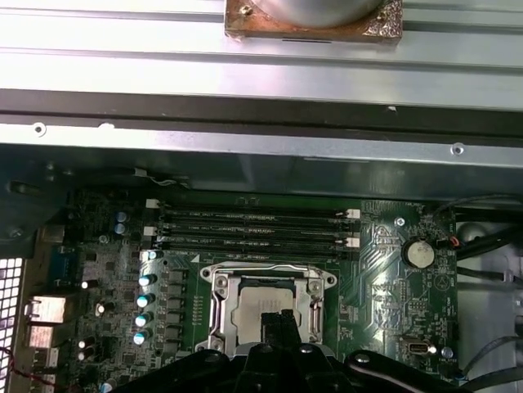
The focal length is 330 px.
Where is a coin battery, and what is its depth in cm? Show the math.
Position in the image: (418, 252)
Edge pixels: (401, 253), (434, 253)
Size in the image = 434 - 401 = 33 px
True size ~ 2.4 cm
Distance = focal length * true size / size in the image = 330 * 2.4 / 33 = 24.0 cm
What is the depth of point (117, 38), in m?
0.293
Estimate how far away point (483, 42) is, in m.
0.288
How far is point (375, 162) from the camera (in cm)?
10.8
